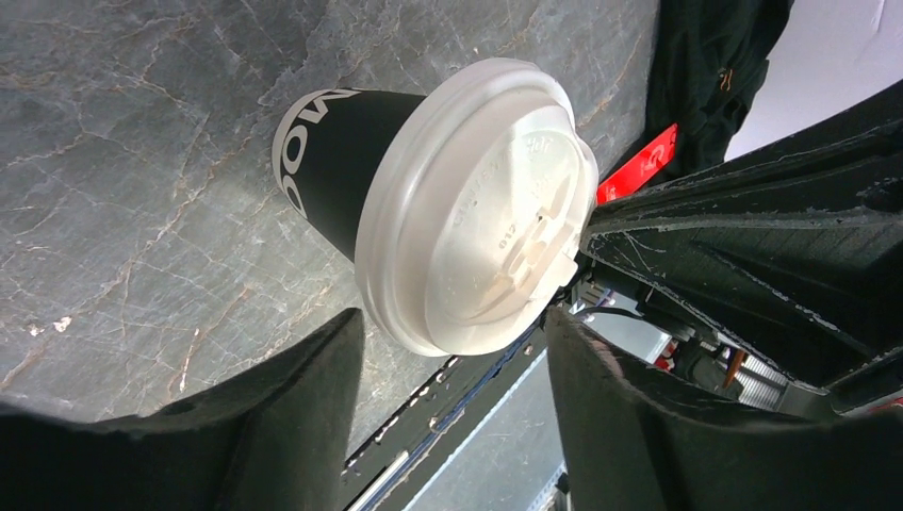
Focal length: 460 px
Prompt: In this picture, how far from the camera is the white lid?
Options: 22.6 centimeters | 10.9 centimeters
Response: 10.9 centimeters

Prompt: Could you tell me how far to the left or right the white lid is from the fingers?
Response: Right: 0.7 centimeters.

